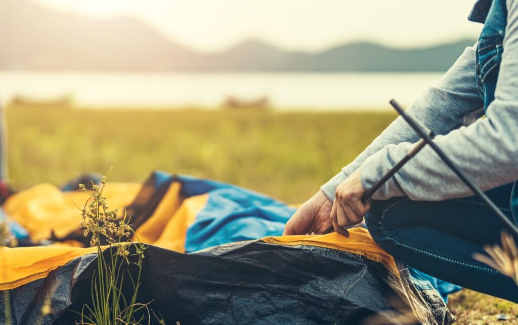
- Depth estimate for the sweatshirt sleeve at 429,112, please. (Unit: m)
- 1.47 m
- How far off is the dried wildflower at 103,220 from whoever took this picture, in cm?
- 133 cm
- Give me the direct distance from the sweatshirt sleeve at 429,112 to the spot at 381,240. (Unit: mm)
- 264 mm
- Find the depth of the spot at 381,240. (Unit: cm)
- 140 cm
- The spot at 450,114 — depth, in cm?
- 146 cm
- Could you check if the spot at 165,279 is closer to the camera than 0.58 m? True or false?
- False
